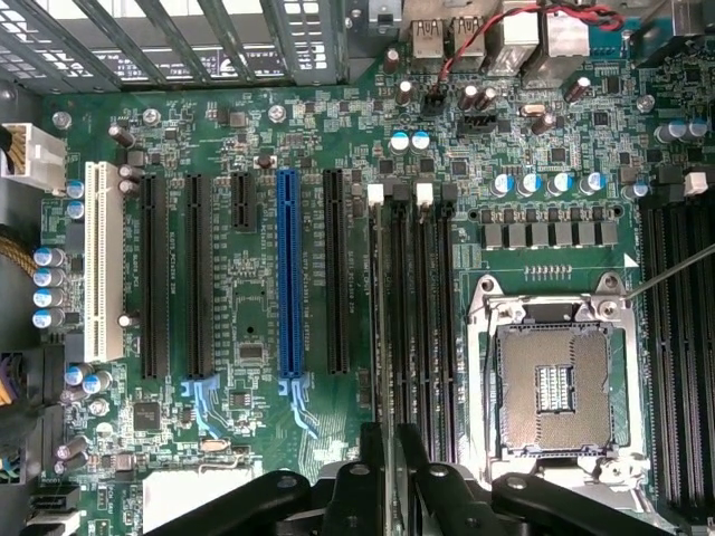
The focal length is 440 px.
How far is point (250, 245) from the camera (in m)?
0.20
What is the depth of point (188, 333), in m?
0.19
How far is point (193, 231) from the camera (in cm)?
19.4
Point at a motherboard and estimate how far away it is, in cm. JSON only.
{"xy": [308, 262], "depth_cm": 20.0}
